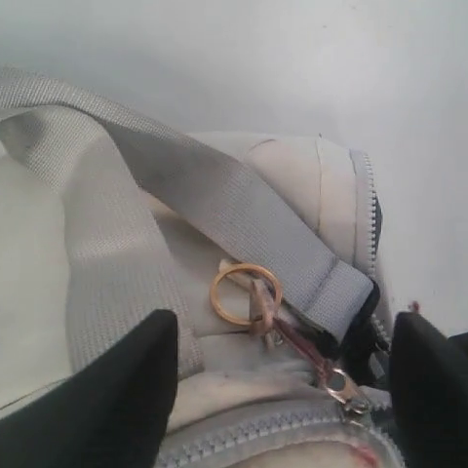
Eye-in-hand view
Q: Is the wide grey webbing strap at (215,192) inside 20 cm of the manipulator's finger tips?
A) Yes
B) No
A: A
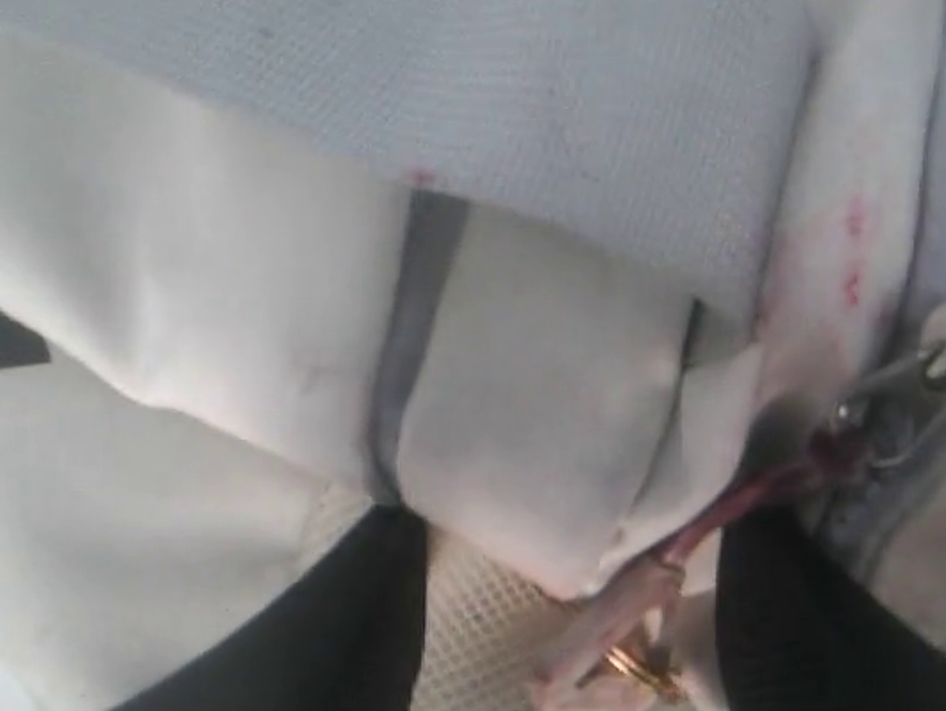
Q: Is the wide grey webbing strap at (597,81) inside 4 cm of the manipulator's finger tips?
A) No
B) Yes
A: A
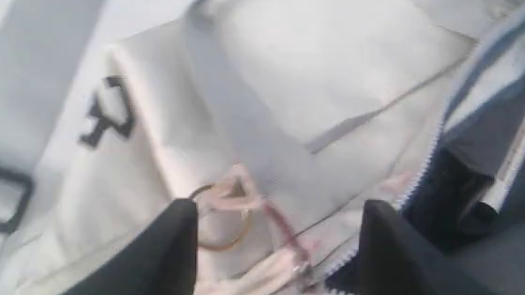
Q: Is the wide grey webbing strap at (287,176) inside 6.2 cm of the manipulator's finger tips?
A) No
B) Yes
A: A
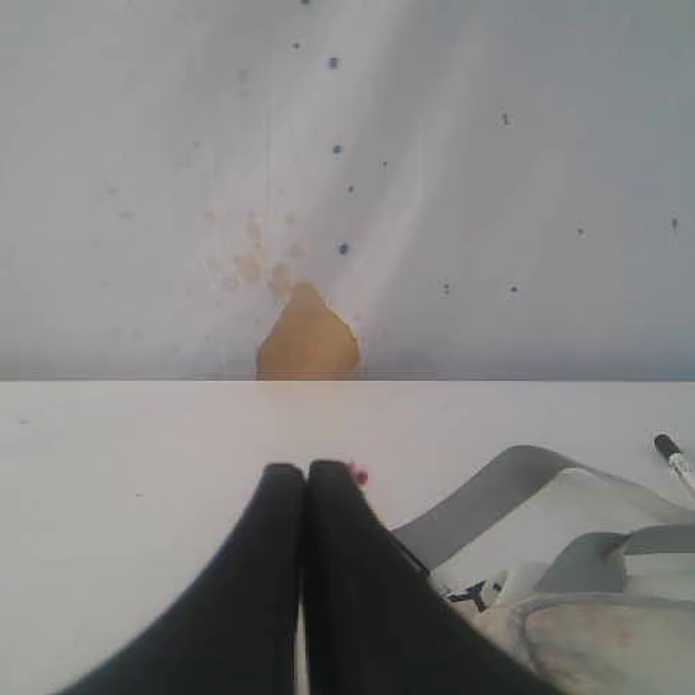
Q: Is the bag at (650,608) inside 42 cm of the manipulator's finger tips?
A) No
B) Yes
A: B
